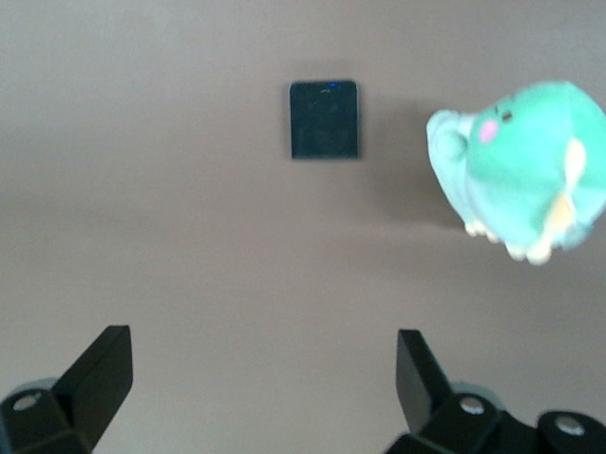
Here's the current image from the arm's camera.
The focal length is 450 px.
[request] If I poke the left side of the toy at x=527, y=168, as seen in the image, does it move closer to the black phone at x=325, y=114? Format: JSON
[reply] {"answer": "no"}
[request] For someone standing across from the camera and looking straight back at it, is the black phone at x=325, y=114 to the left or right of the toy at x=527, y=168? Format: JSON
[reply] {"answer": "right"}
